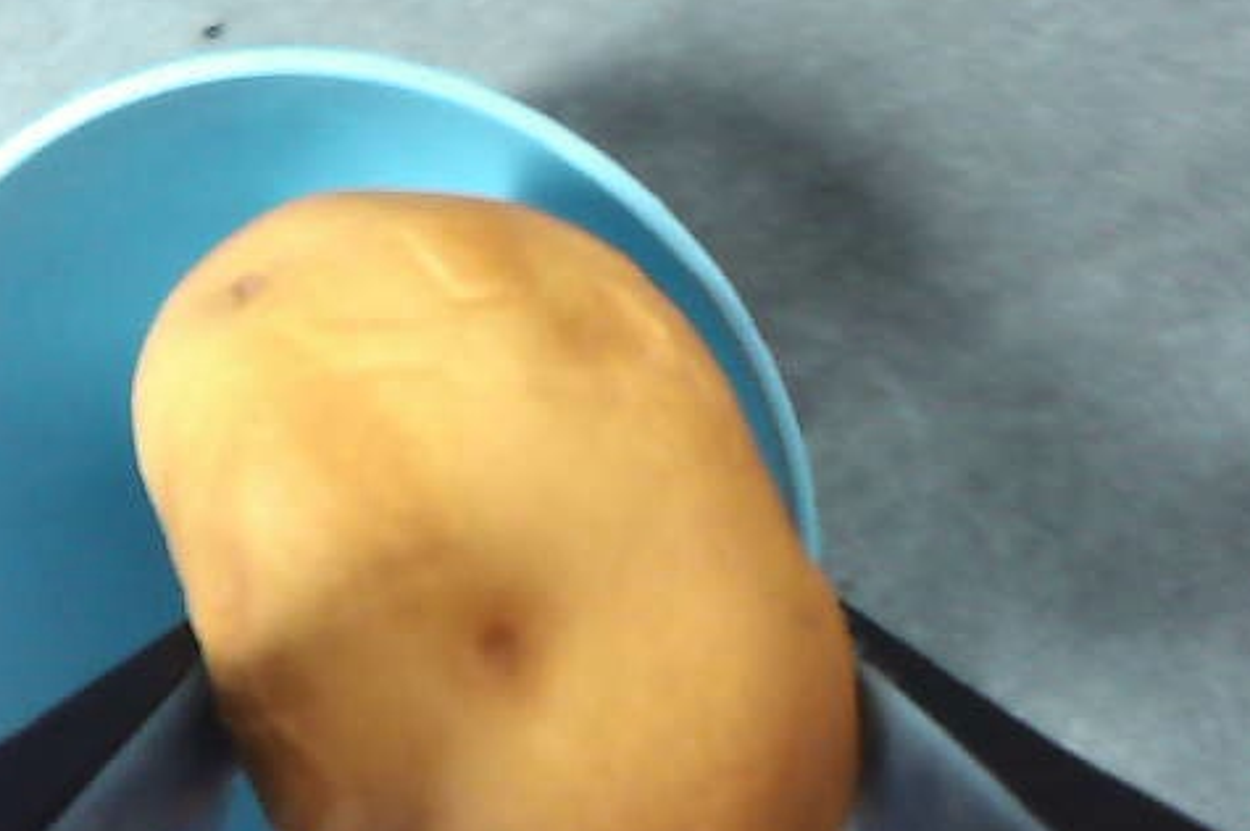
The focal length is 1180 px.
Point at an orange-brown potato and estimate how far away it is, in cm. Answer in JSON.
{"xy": [530, 658], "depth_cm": 9.0}
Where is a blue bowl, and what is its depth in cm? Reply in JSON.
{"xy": [3, 566], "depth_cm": 17.7}
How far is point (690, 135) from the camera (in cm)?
17.9
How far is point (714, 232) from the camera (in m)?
0.180
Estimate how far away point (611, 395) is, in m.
0.098
